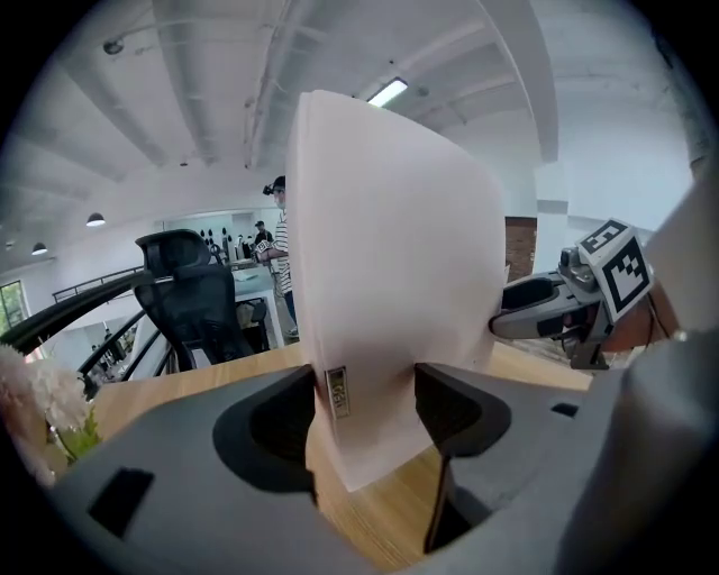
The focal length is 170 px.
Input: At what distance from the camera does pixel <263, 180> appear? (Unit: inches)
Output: 173in from the camera.
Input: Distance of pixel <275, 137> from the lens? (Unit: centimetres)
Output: 292cm from the camera.
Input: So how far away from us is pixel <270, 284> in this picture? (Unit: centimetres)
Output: Its depth is about 122cm.
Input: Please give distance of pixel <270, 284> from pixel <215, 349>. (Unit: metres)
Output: About 0.66m apart.
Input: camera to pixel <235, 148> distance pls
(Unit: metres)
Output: Somewhere near 3.02m.
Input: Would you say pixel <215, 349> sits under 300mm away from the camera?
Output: Nope
